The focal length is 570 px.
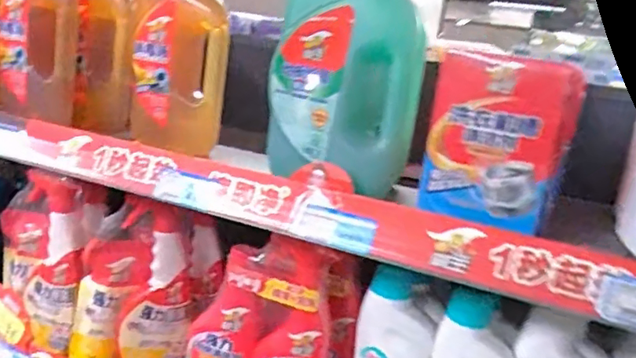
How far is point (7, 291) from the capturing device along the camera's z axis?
819 mm

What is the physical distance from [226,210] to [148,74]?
244 millimetres

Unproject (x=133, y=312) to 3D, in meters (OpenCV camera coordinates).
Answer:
(-0.250, 0.180, 0.768)

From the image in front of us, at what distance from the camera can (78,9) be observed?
800 millimetres

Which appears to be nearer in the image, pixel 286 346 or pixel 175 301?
pixel 286 346

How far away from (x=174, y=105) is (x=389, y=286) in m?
0.367

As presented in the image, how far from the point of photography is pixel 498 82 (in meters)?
0.537

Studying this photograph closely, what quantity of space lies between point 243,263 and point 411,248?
0.228 m

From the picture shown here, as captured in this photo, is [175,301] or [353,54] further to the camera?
[175,301]

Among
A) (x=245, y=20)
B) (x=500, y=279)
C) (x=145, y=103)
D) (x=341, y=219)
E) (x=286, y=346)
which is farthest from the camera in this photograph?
(x=245, y=20)

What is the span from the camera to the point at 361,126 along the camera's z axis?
655 mm

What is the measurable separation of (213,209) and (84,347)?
32.8 cm

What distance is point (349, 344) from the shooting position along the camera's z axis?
2.391ft

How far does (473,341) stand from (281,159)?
1.092 feet

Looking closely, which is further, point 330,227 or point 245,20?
point 245,20

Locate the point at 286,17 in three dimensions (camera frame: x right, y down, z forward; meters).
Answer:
(-0.037, -0.190, 0.670)

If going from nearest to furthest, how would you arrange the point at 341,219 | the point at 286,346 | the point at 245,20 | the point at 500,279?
the point at 500,279, the point at 341,219, the point at 286,346, the point at 245,20

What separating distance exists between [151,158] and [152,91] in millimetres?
122

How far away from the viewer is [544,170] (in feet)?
1.820

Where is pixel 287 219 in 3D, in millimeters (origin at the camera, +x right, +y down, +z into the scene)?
(-33, 44, 611)

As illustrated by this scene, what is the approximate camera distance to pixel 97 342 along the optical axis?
78.5 centimetres

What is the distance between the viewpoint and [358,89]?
624 millimetres

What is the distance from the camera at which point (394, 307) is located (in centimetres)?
67.1
